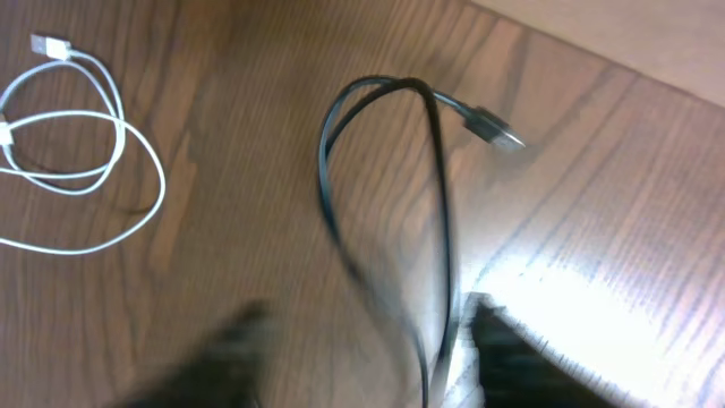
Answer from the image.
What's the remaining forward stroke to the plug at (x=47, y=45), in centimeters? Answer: 21.9 cm forward.
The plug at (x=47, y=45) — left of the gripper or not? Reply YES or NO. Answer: YES.
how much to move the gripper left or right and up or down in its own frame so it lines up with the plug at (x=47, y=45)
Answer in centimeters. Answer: 23.2 cm left, then 6.5 cm up.
